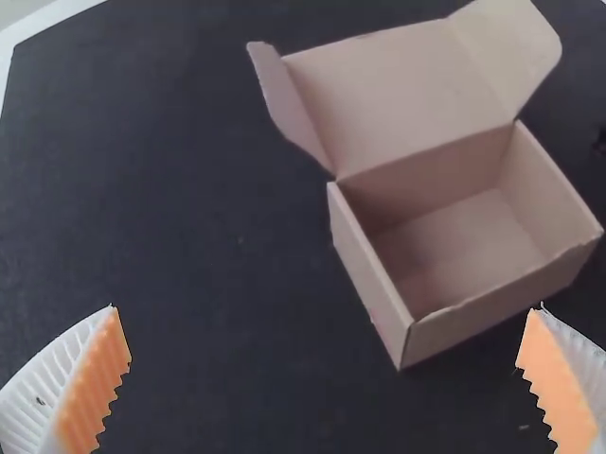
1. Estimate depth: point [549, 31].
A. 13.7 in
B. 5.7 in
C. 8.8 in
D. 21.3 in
A.
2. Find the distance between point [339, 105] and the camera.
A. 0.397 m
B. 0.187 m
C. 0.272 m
A.
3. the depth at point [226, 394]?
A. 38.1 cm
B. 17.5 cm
A.
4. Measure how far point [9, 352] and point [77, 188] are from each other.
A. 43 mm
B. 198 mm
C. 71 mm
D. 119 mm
B.
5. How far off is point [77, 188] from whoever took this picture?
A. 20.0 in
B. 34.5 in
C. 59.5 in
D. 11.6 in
A.
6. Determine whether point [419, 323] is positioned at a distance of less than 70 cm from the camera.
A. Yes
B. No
A.
